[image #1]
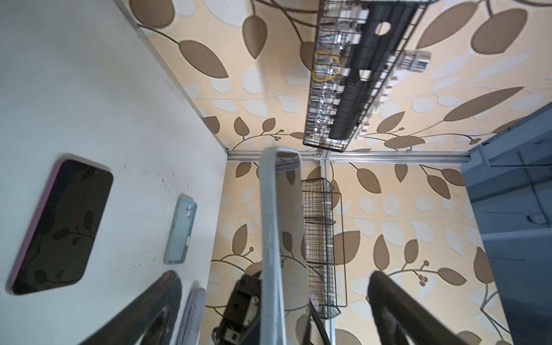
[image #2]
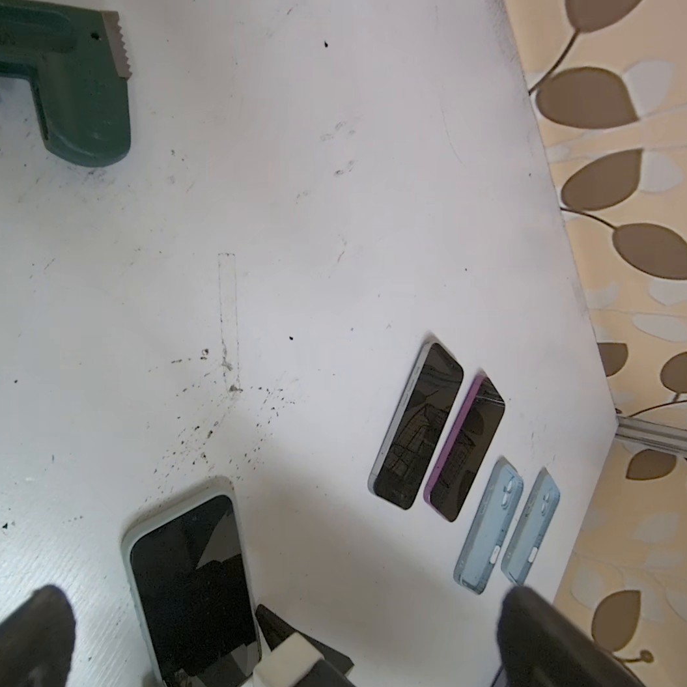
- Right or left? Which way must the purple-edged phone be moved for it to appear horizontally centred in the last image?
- left
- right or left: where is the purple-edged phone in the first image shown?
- left
